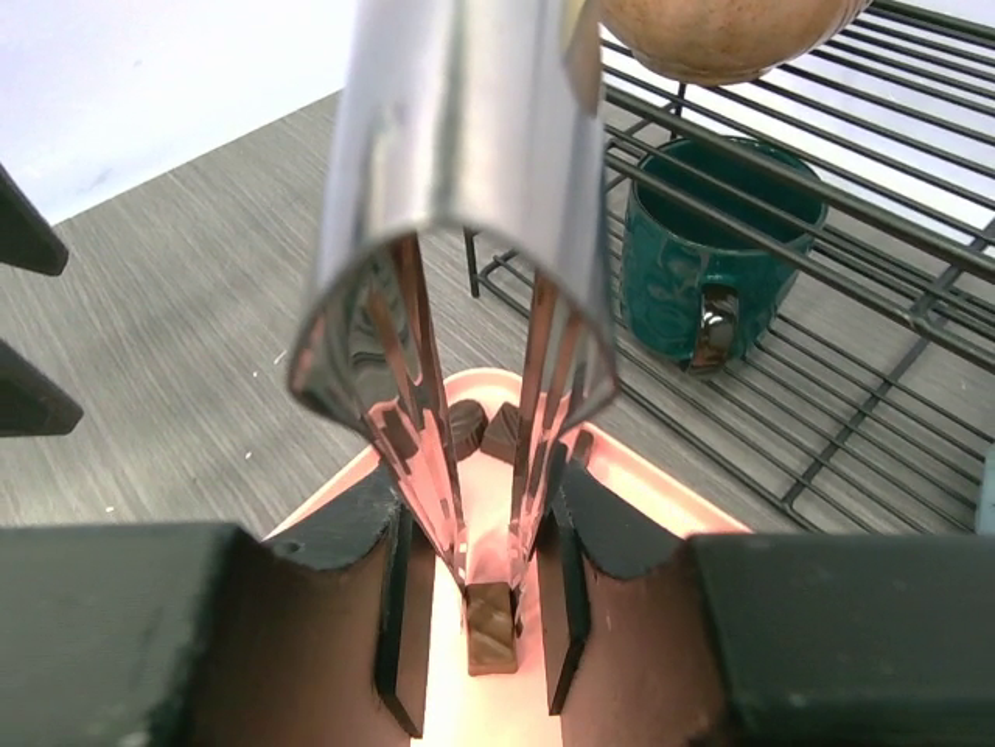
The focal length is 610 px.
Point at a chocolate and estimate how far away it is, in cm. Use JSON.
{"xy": [468, 419], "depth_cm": 31.2}
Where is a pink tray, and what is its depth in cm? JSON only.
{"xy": [499, 708], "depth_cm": 24.3}
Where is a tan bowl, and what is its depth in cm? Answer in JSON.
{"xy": [706, 42], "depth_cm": 21.7}
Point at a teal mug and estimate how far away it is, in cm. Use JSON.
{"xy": [703, 294], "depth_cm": 26.3}
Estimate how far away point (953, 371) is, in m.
0.32
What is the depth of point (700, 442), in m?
0.31
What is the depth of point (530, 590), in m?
0.27
